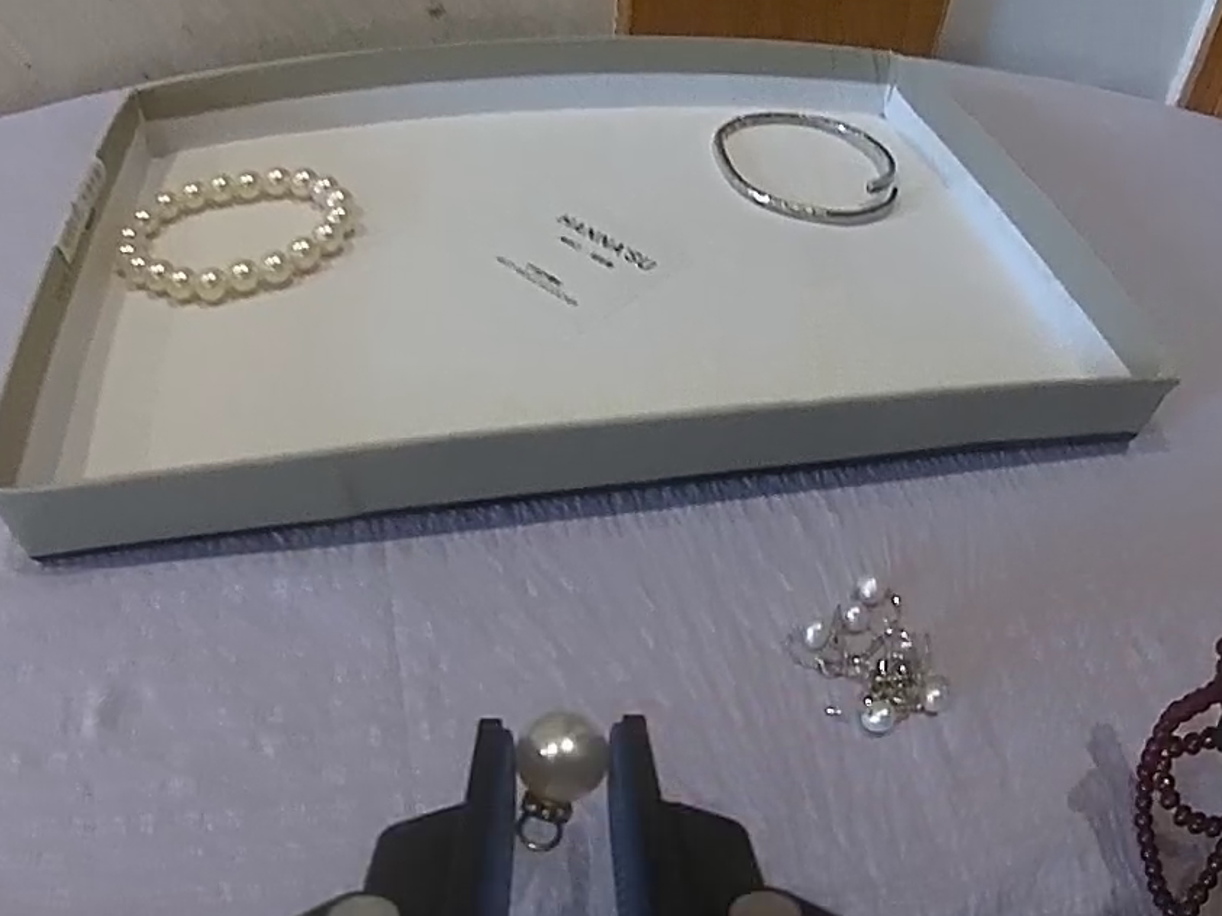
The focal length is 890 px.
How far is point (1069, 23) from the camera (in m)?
0.371
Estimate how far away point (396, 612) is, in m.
0.180
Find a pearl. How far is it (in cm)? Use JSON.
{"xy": [561, 751], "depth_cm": 12.6}
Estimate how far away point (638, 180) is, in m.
0.277
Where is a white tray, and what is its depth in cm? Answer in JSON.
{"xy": [424, 371], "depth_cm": 22.0}
